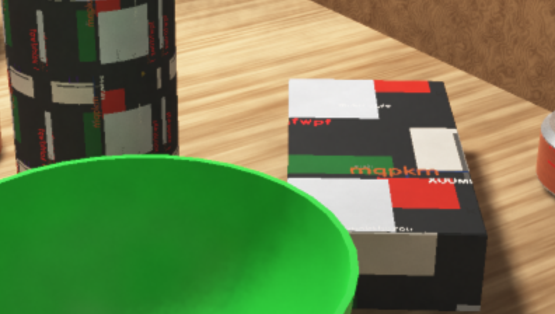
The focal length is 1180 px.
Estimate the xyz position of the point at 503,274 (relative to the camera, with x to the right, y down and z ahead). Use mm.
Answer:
(110, 57, 579)

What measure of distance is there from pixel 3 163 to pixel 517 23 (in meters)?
0.443

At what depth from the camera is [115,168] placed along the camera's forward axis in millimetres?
524

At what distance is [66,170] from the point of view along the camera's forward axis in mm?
517

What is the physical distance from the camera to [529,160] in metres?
0.690

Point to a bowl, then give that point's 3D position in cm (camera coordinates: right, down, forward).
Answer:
(125,313), at (-6.8, 7.0, 52.2)

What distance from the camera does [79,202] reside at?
1.717 feet

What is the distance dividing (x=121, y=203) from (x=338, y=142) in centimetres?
13.6

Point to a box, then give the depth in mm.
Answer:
[393, 188], 568 mm

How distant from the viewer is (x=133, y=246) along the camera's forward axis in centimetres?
53.0

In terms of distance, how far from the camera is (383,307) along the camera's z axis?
549mm

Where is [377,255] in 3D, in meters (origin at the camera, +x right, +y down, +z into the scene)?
(0.045, 0.045, 0.536)

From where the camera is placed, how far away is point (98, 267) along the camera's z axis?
526 mm

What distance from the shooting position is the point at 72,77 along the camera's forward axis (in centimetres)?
57.1
